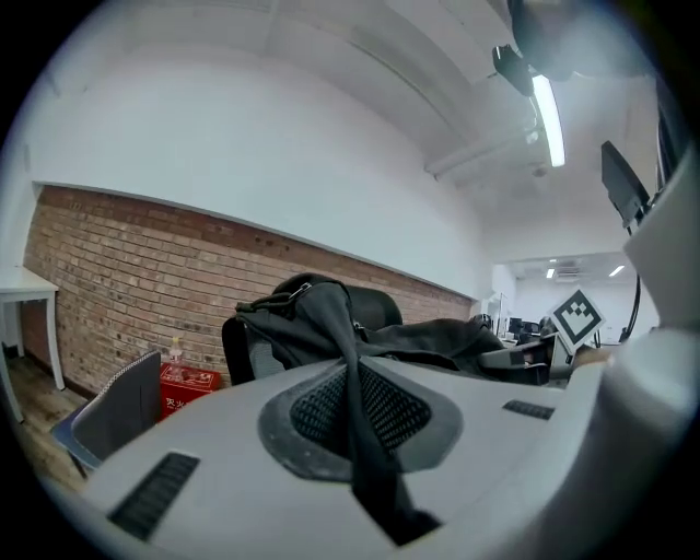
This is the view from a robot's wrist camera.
From the lens, the surface at x=280, y=189 is about 0.85 metres away.
The vector from the surface at x=393, y=170 to the surface at x=453, y=186 has a length of 1.36 metres.
The 3D distance between the surface at x=280, y=189 and the surface at x=399, y=266 comes to 1.04 metres.
The Euclidean distance from the surface at x=455, y=284 to the surface at x=410, y=132 measures 1.92 metres.
The z-distance from the camera to the surface at x=393, y=170 is 1.34 metres.
Of the two, the surface at x=455, y=284 and the surface at x=399, y=266, the farther is the surface at x=455, y=284.
Along the camera's viewing axis, the surface at x=453, y=186 is 2.02 metres out.
